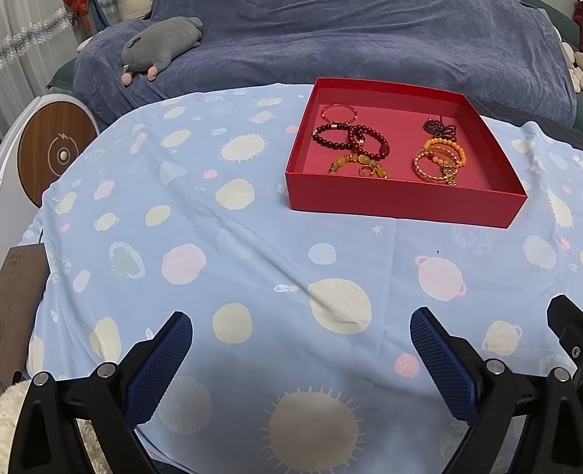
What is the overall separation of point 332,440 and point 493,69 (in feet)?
3.902

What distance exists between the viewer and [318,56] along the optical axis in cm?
76.1

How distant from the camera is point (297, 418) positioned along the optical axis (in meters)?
0.156

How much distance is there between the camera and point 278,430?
151 millimetres

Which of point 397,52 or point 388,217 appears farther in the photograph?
point 397,52

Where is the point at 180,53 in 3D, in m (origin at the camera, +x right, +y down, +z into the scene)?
(-0.492, -0.792, 0.921)

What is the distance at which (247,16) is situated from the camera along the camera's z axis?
98.2 cm

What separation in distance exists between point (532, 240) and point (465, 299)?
12.7 centimetres

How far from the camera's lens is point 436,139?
31.9 cm

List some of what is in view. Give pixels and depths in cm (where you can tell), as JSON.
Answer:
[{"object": "grey plush", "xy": [163, 44], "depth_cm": 81.8}, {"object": "sofa", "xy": [343, 24], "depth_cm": 89.9}, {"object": "red box", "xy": [405, 203], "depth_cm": 23.2}, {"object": "tabletop", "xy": [254, 254], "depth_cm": 24.1}, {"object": "thin ring bangle", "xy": [339, 113]}, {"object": "gold chain", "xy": [436, 174]}]

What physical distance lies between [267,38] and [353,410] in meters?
1.262

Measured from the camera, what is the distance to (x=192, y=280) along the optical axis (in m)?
0.231

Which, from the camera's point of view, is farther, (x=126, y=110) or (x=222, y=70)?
(x=126, y=110)

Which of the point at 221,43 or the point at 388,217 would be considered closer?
the point at 388,217

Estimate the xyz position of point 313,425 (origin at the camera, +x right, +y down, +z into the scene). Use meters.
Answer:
(0.014, 0.126, 0.152)

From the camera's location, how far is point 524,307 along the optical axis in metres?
0.173

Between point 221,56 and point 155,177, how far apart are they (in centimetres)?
77.1

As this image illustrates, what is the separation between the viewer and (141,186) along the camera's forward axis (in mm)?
326
